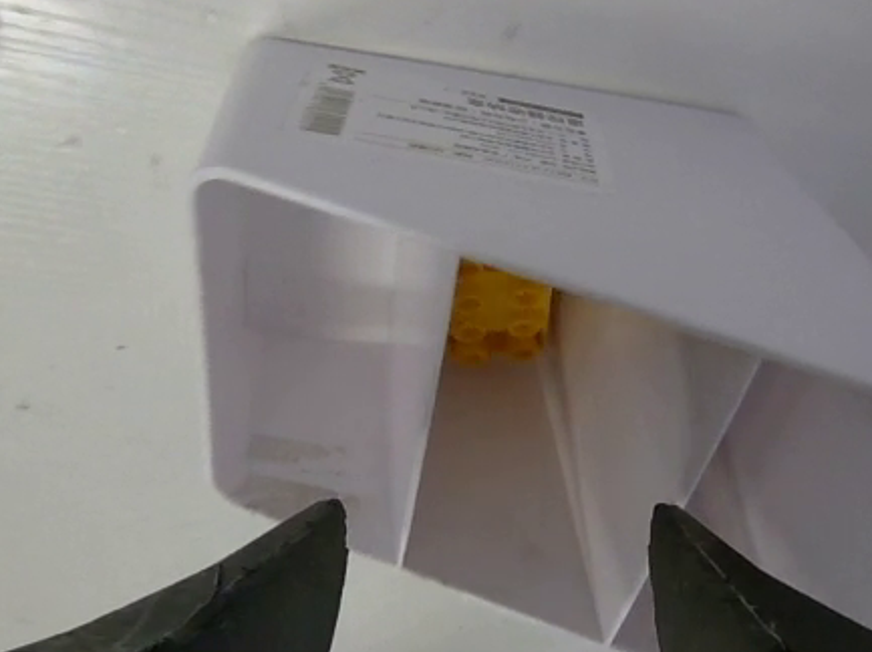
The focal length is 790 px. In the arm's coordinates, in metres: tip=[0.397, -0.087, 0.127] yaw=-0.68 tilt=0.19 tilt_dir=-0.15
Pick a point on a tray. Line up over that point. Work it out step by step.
Tray: at (468, 153)
Spot straight below the gripper: (443, 207)
Error right in the image ≈ 0.004 m
Error up in the image ≈ 0.042 m
Image right, in the arm's axes = (cos(yaw), sin(yaw)) = (cos(-0.68), sin(-0.68)) = (0.778, -0.629)
Image up, in the arm's axes = (-sin(yaw), cos(yaw)) = (0.629, 0.778)
Move = error right * image right + error up * image up = 0.004 * (0.778, -0.629) + 0.042 * (0.629, 0.778) = (0.030, 0.030) m
Goal = tip + move = (0.397, -0.087) + (0.030, 0.030) = (0.427, -0.057) m
Length of the move = sqrt(0.030^2 + 0.030^2) = 0.042 m
Lined up before the move (within 0.02 m)? 0.042 >= 0.02, so no
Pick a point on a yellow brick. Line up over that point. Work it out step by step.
Yellow brick: at (500, 314)
Spot straight below the gripper: (443, 207)
Error right in the image ≈ 0.012 m
Error up in the image ≈ -0.023 m
Image right, in the arm's axes = (cos(yaw), sin(yaw)) = (cos(-0.68), sin(-0.68)) = (0.778, -0.629)
Image up, in the arm's axes = (-sin(yaw), cos(yaw)) = (0.629, 0.778)
Move = error right * image right + error up * image up = 0.012 * (0.778, -0.629) + (-0.023) * (0.629, 0.778) = (-0.005, -0.025) m
Goal = tip + move = (0.397, -0.087) + (-0.005, -0.025) = (0.392, -0.112) m
Length of the move = sqrt((-0.005)^2 + (-0.025)^2) = 0.025 m
Lined up before the move (within 0.02 m)? 0.025 >= 0.02, so no
